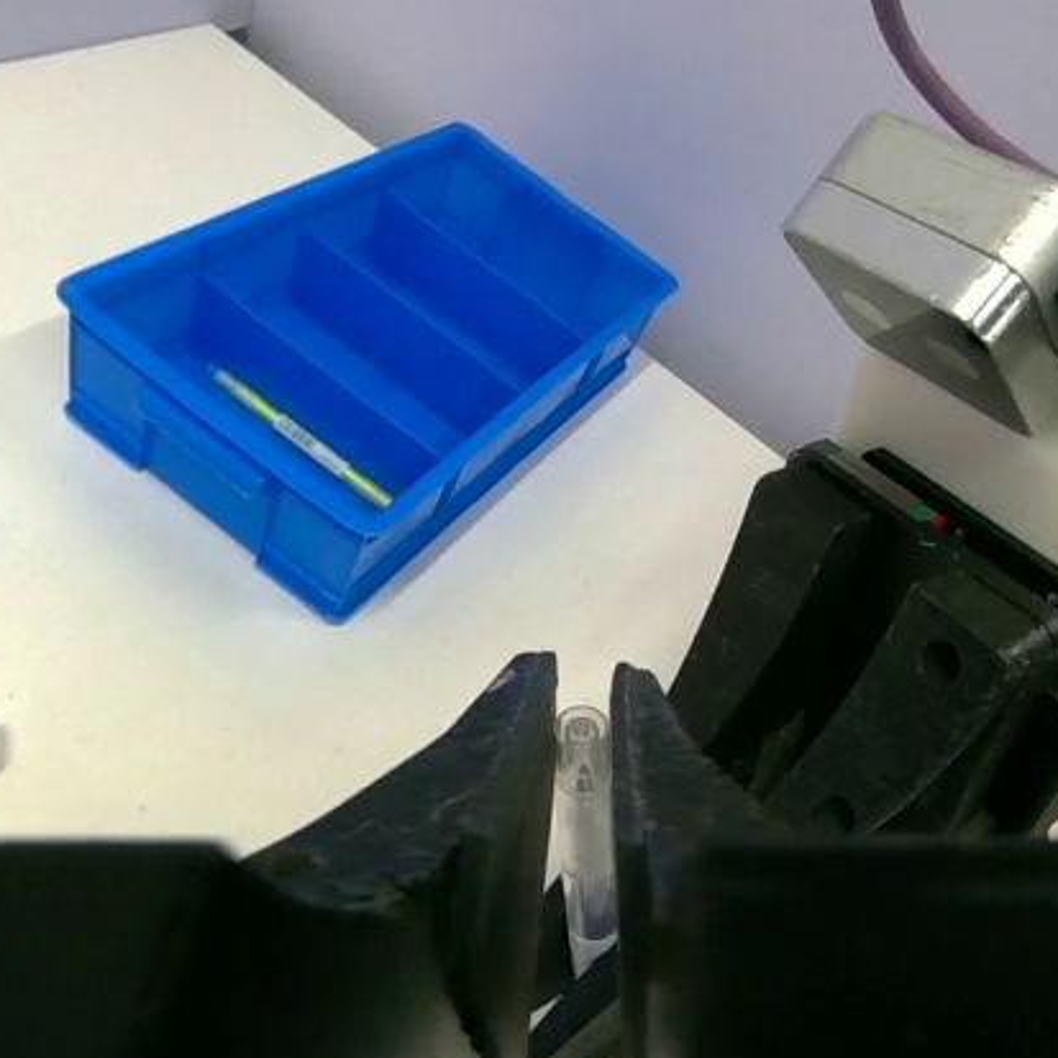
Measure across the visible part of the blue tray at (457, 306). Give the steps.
Actual size ~ 20.4 cm
Edge pixels: (246, 207), (492, 482)
Size in the image = sqrt((492 - 246)**2 + (482 - 207)**2) = 369 px
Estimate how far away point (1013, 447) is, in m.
0.165
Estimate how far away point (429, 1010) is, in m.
0.061
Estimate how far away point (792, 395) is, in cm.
78.5
